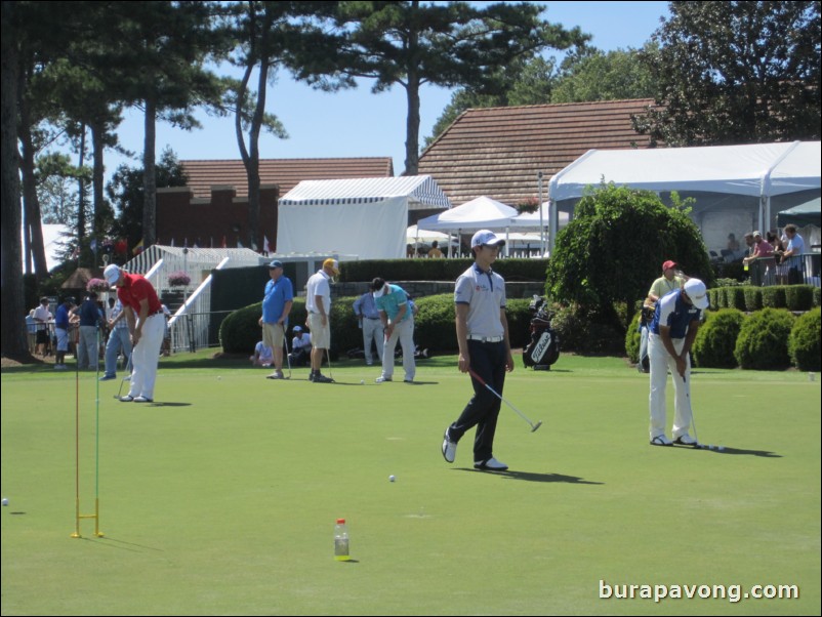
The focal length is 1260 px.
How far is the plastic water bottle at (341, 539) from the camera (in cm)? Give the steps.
Edges: (340, 518), (342, 561)
Physical size ≈ 25.0 cm
Size in pixels = √((342 − 340)² + (561 − 518)²) = 43 px
Depth = focal length × physical size ÷ size in pixels = 1260 × 25.0 ÷ 43 = 732.6 cm
